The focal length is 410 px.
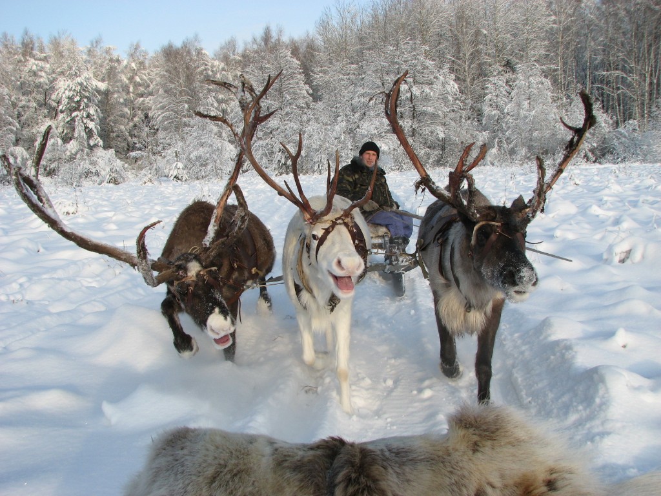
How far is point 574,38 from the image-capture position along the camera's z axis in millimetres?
38938

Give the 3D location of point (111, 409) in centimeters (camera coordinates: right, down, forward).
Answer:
(-163, 120, 302)

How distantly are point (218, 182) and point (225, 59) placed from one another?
33829mm

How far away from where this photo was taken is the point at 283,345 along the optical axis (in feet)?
16.7

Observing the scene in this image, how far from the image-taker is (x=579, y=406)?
10.3 ft

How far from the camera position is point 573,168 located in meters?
17.2

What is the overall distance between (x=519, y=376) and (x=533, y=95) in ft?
109

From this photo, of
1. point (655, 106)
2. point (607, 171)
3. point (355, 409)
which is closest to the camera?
point (355, 409)

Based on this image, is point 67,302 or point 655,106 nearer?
point 67,302

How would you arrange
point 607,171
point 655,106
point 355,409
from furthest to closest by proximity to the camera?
point 655,106, point 607,171, point 355,409

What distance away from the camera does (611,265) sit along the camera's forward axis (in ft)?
19.0

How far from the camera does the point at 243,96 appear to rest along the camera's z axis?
4773 mm

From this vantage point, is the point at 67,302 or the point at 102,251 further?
the point at 67,302

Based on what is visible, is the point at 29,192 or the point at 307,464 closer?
the point at 307,464

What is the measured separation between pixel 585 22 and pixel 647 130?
59.7 ft

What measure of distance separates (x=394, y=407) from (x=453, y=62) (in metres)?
42.1

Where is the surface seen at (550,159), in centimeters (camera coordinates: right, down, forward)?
(1303, -522, 2403)

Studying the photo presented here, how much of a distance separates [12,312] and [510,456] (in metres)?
6.50

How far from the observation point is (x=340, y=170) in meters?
7.37

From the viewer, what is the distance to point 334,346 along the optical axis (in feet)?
16.6

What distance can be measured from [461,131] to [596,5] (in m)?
19.4

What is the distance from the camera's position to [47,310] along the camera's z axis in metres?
5.64

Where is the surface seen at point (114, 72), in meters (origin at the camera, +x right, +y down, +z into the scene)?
(-22.79, -18.56, 42.78)
